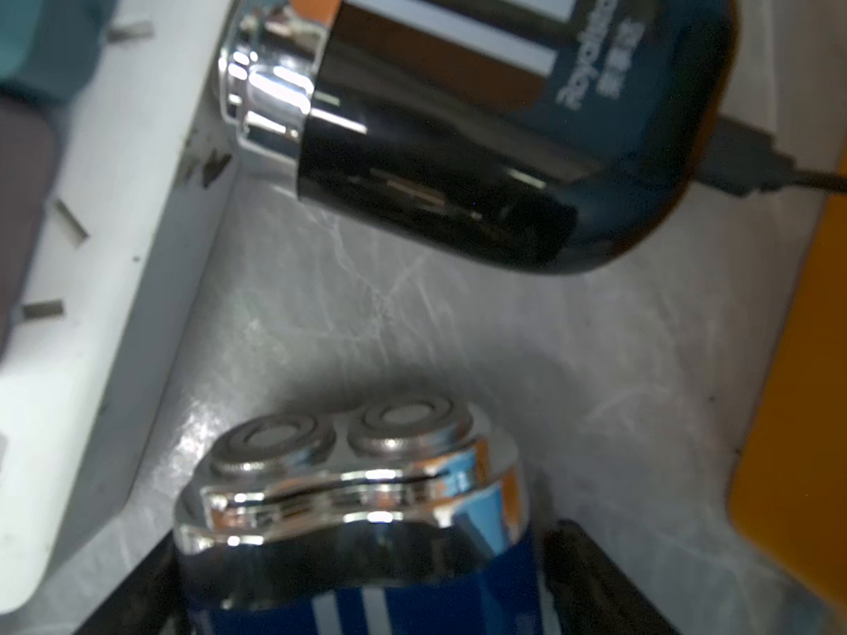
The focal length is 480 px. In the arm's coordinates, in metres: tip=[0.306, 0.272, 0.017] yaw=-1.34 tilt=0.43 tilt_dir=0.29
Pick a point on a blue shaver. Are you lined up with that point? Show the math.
Blue shaver: pixel (371, 633)
Spot straight below the gripper: (377, 548)
Gap right in the picture ≈ 0.000 m
Gap up in the picture ≈ 0.003 m
Picture right, in the arm's axes = (cos(yaw), sin(yaw)) = (cos(-1.34), sin(-1.34)) = (0.229, -0.973)
Picture up, in the arm's axes = (-sin(yaw), cos(yaw)) = (0.973, 0.229)
Move = gap right × picture right + gap up × picture up = 0.000 × (0.229, -0.973) + 0.003 × (0.973, 0.229) = (0.003, 0.001) m
Goal = tip + move = (0.306, 0.272) + (0.003, 0.001) = (0.309, 0.273) m
Length of the move = √(0.003² + 0.001²) = 0.003 m
Lined up (within 0.02 m)? 0.003 < 0.02, so yes
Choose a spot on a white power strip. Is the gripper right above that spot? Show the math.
White power strip: pixel (121, 215)
Spot straight below the gripper: (377, 548)
Gap right in the picture ≈ -0.038 m
Gap up in the picture ≈ 0.059 m
Picture right, in the arm's axes = (cos(yaw), sin(yaw)) = (cos(-1.34), sin(-1.34)) = (0.229, -0.973)
Picture up, in the arm's axes = (-sin(yaw), cos(yaw)) = (0.973, 0.229)
Move = gap right × picture right + gap up × picture up = -0.038 × (0.229, -0.973) + 0.059 × (0.973, 0.229) = (0.049, 0.050) m
Goal = tip + move = (0.306, 0.272) + (0.049, 0.050) = (0.355, 0.322) m
Length of the move = √(0.049² + 0.050²) = 0.070 m
Lined up (within 0.02 m)? 0.070 ≥ 0.02, so no
